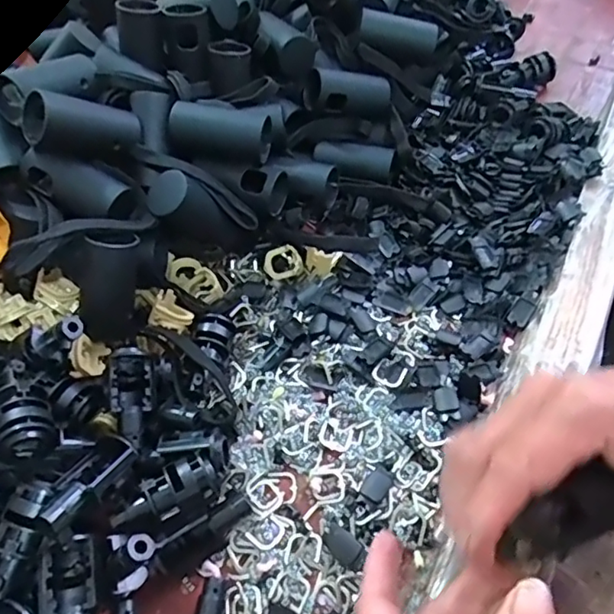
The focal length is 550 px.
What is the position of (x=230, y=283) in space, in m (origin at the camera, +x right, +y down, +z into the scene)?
(-0.053, -0.016, 0.384)

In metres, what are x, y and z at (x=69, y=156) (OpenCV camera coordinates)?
(-0.142, -0.089, 0.328)

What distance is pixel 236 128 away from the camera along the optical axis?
348 mm

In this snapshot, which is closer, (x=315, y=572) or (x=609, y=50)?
(x=315, y=572)

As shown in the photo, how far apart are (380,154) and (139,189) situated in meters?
0.180

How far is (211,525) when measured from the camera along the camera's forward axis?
278 millimetres

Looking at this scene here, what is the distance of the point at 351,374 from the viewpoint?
1.123 feet

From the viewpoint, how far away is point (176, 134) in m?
0.356

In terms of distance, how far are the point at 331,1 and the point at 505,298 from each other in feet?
0.946

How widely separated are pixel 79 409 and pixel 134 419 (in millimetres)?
37

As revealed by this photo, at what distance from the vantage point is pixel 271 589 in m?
0.277

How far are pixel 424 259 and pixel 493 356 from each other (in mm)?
83

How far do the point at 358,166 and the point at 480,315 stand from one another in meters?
0.149

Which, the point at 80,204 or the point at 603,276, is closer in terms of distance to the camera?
the point at 80,204

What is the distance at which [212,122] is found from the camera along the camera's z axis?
0.351 m

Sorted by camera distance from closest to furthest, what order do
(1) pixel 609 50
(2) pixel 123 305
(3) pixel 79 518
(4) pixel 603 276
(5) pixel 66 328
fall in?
1. (3) pixel 79 518
2. (5) pixel 66 328
3. (2) pixel 123 305
4. (4) pixel 603 276
5. (1) pixel 609 50

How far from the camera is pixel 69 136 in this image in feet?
1.051

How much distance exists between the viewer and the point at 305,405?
33.3 centimetres

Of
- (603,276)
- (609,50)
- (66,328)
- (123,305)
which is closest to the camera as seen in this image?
(66,328)

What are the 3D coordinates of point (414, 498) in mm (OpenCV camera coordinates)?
(59, 105, 301)

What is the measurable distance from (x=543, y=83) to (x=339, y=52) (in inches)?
8.38

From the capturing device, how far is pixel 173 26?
386 millimetres

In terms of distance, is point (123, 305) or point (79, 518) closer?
point (79, 518)
